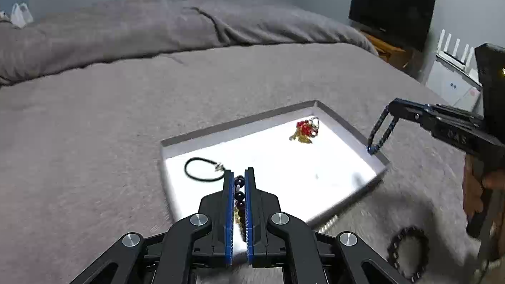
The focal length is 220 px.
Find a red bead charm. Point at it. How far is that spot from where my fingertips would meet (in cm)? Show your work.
Where the fingertips would meet: pixel (240, 179), depth ≈ 13.1 cm
Red bead charm: pixel (305, 130), depth ≈ 36.9 cm
Forward = object depth − fingertip depth = 36.9 − 13.1 = 23.8 cm
Right of the fingertips ≈ 11.3 cm
Down from the fingertips ≈ -2.1 cm
Total distance = √(forward² + right² + down²) = √(23.8² + 11.3² + (-2.1)²) = 26.4 cm
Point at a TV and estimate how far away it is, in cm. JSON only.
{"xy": [390, 8], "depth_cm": 113.7}
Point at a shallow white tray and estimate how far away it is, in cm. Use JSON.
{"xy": [347, 133], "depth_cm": 34.8}
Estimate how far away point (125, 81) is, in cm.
50.6
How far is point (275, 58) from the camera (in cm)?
65.1
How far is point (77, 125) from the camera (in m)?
0.360
